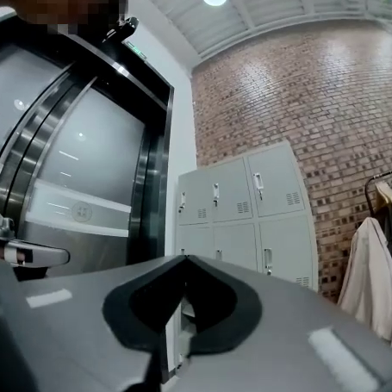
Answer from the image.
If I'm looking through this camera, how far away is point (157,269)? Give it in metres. 0.078 m, roughly.
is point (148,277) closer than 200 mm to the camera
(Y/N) Y.
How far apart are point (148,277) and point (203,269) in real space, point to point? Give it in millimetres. 37 mm
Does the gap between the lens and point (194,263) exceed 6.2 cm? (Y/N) Y.
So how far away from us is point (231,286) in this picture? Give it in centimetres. I'd say 6.0 cm.
